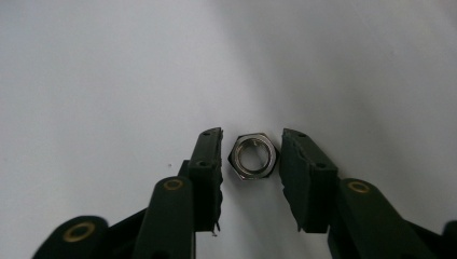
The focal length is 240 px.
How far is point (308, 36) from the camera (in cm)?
12.6
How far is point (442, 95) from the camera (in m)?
0.11
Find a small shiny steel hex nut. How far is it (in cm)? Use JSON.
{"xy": [258, 139], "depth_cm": 11.5}
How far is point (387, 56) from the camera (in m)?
0.12
